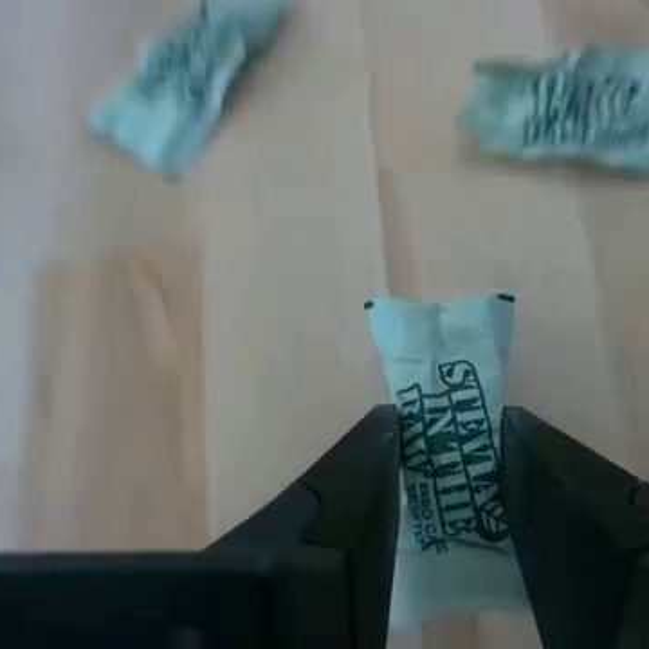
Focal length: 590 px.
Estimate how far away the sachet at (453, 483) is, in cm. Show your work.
Actual size ≈ 5.6 cm
Opposite edges: (439, 304), (463, 610)
Size in pixels = √((463 - 439)² + (610 - 304)²) = 307 px
Depth = focal length × actual size / size in pixels = 590 × 5.6 / 307 = 10.8 cm
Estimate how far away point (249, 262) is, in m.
0.137
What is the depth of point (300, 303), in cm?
13.4
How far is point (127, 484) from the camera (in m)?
0.127
